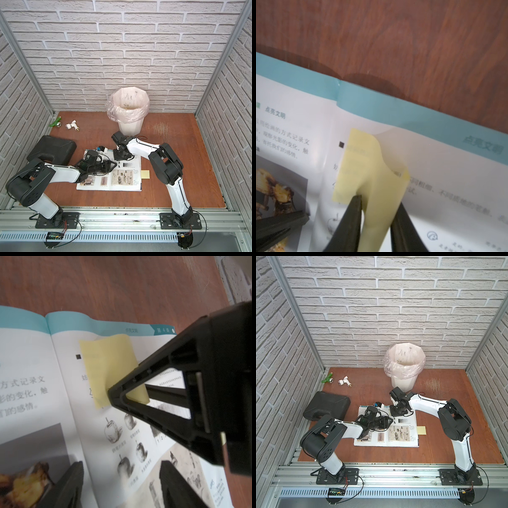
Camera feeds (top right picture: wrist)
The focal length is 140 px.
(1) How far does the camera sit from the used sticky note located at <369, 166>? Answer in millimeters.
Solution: 86
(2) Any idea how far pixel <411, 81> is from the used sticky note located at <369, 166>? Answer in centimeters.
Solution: 5.4
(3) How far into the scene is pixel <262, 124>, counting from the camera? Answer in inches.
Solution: 4.2
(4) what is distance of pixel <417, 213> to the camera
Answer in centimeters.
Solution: 9.6
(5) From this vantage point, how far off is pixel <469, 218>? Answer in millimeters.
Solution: 95
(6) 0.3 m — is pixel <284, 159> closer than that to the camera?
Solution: yes
